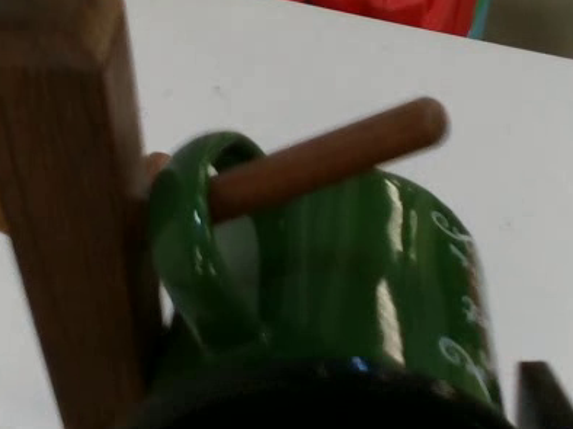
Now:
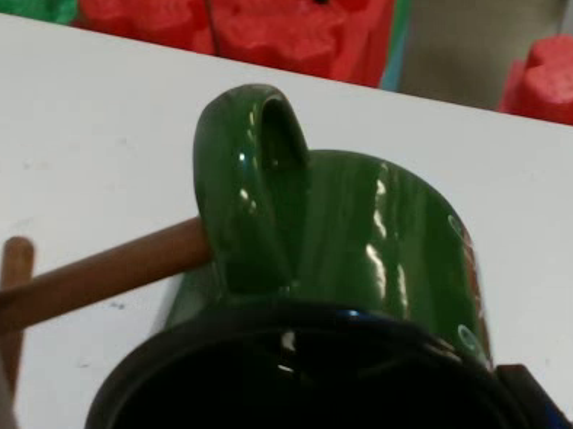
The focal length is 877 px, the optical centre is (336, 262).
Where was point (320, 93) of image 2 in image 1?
[411, 43]
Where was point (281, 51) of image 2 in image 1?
[372, 1]
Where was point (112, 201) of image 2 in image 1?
hidden
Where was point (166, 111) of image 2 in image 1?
[259, 58]
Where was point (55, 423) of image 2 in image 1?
hidden
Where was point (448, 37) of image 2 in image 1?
out of view
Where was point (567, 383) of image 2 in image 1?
out of view
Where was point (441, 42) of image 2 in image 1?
[522, 3]
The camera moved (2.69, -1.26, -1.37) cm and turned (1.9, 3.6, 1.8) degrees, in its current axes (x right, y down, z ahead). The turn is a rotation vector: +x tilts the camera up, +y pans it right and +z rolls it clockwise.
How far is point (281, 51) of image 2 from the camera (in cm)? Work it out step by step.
Match in image 1: (372, 1)
Lens distortion: small
Corrected for the turn = (372, 1) rotated by (-1.9, -3.6, -1.8) degrees = (309, 32)
Parallax in x = 309 - 281 = 28 px
Pixels from centre = 309 - 336 = -27 px
Depth = (focal length * move right - pixels from centre * move ahead) / parallax = (877 * 2.69 - (-27) * (-1.37)) / 28 = (2359.13 - 36.99) / 28 = 2322.14 / 28 = 82.9 cm
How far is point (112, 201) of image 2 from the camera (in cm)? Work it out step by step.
Match in image 1: hidden, so can't triangulate
Depth ≈ 61.6 cm
